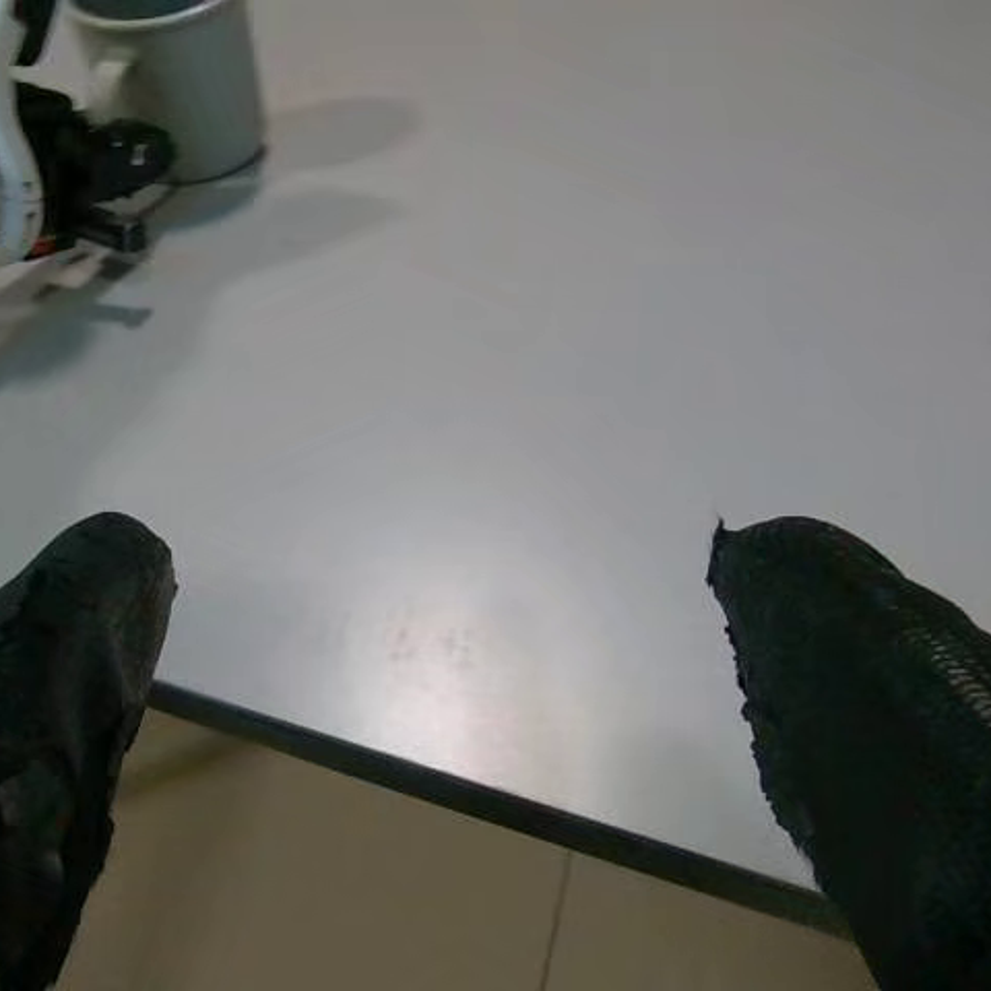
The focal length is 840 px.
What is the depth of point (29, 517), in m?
0.292
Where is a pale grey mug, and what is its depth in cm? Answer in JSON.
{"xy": [172, 62], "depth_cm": 37.7}
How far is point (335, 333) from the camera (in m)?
0.340
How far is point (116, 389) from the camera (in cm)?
32.9
